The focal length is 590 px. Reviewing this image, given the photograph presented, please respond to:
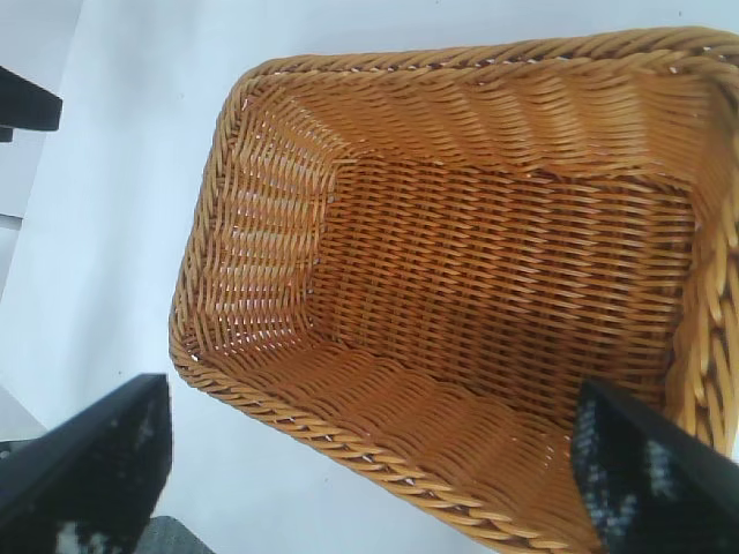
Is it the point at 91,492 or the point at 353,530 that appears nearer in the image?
the point at 91,492

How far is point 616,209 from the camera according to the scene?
283mm

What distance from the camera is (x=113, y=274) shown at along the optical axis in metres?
0.53

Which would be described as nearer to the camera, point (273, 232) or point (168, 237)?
point (273, 232)

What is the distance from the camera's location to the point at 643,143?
0.851 feet

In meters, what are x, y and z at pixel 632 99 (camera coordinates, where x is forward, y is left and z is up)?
(0.233, -0.101, 0.064)

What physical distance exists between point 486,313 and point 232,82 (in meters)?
0.30

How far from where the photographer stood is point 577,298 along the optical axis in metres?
0.29

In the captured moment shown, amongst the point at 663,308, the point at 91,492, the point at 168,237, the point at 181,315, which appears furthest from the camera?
the point at 168,237

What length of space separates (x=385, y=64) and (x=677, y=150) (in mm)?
136

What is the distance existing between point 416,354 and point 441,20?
20.6cm

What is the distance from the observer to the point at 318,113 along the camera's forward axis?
1.157ft

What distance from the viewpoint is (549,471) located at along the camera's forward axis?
23.8 centimetres

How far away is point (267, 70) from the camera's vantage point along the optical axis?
33.6 centimetres

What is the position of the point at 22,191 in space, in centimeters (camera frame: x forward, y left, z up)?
(66.1, 38.7, 8.1)

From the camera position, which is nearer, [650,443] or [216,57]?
[650,443]

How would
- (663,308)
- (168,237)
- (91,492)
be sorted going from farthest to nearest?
(168,237)
(663,308)
(91,492)

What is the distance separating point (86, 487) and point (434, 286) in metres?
0.26

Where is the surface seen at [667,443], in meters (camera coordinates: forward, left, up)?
(0.093, -0.046, -0.028)

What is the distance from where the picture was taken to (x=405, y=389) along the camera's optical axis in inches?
11.92

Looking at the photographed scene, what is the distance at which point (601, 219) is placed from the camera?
28.7cm

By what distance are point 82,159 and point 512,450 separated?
530 millimetres

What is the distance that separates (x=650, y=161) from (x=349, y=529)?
252mm
